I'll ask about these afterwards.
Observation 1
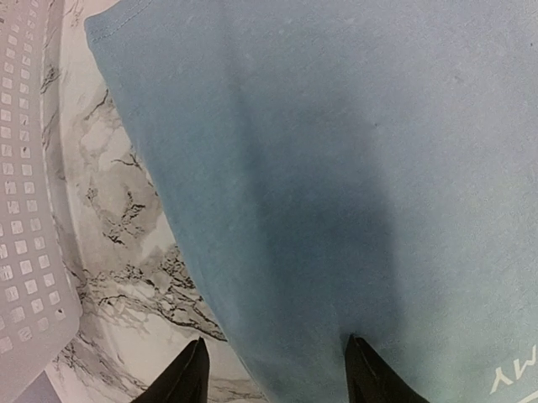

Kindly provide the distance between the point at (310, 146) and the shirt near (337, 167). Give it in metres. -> 0.011 m
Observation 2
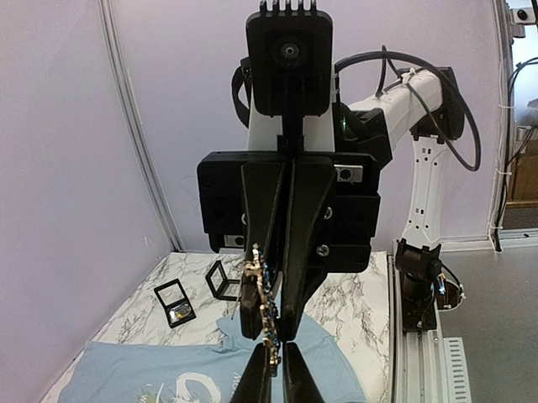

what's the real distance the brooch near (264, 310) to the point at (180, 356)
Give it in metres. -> 0.552 m
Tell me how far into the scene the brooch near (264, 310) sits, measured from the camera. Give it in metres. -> 0.082 m
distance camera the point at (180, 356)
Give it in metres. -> 0.515 m
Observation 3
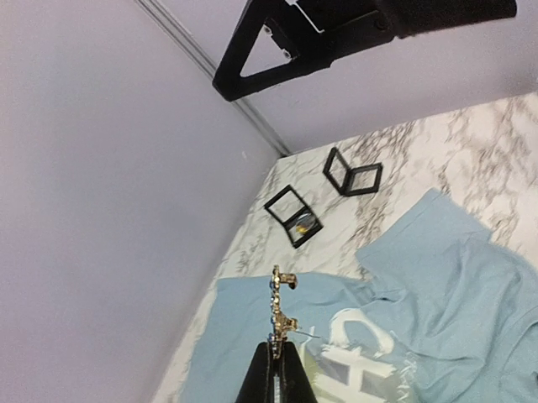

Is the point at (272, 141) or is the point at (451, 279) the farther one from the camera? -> The point at (272, 141)
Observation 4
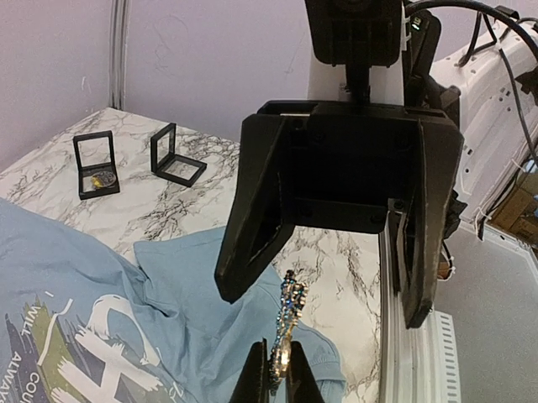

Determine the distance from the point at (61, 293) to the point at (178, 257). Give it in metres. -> 0.160 m
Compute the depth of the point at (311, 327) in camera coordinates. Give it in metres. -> 0.321 m
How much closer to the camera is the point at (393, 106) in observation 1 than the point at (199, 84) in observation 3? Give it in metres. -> 0.618 m
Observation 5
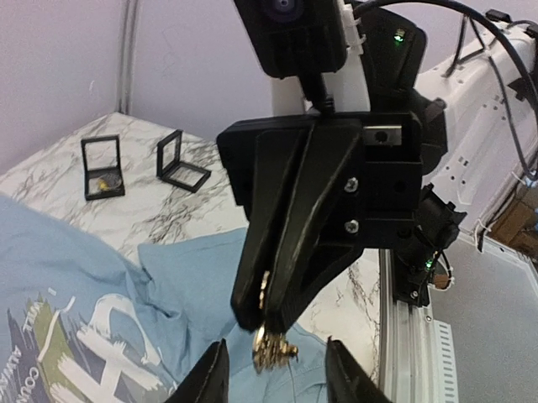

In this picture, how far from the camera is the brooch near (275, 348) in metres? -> 0.083 m
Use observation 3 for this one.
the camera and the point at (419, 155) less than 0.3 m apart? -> No
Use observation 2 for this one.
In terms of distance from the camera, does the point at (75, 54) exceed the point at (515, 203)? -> No
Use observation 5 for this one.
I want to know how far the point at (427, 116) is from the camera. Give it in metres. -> 0.211 m
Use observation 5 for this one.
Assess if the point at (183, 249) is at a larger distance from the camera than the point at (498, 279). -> No
